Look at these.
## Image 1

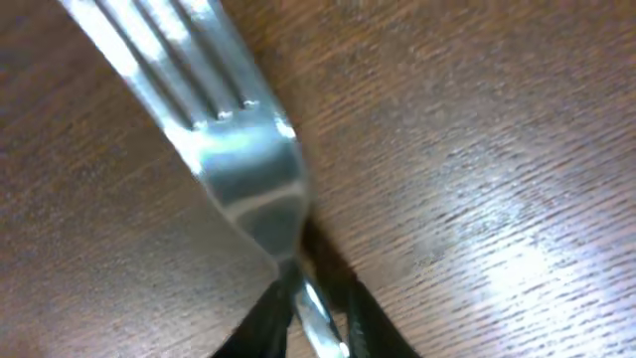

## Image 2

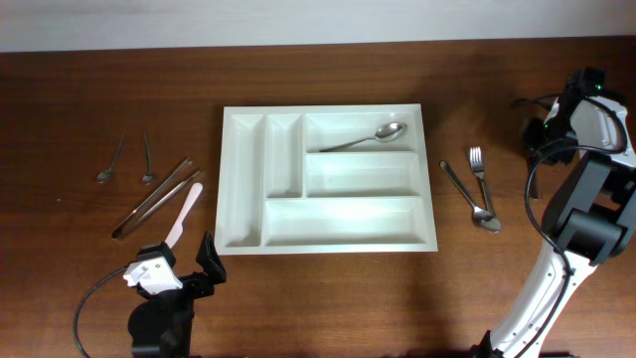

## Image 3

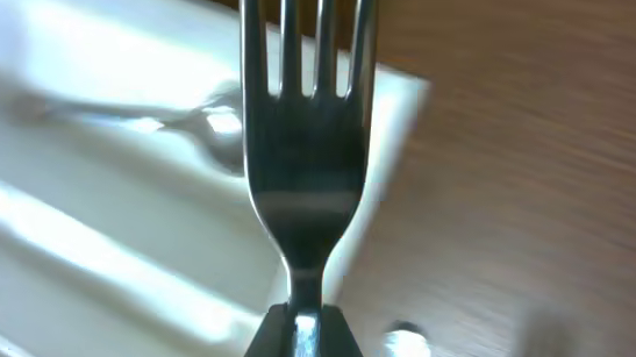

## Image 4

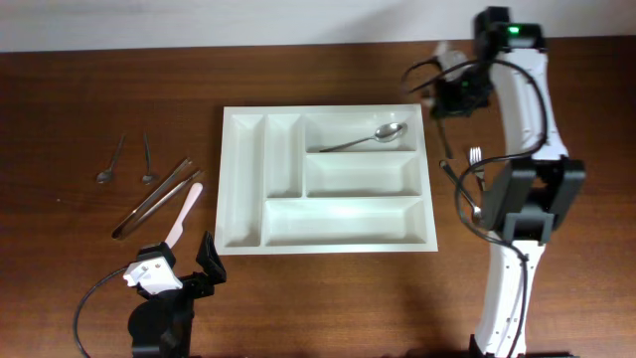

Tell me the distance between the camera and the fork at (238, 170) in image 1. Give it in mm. 81
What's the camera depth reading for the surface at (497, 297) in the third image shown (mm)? 186
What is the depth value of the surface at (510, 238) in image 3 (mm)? 178
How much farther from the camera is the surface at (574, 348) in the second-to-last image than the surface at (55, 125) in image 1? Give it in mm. 100
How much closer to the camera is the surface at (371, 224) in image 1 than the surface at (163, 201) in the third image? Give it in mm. 126
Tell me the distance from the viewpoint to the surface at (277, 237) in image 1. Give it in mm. 88
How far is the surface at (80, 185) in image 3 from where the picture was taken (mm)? 227
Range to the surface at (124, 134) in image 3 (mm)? 212
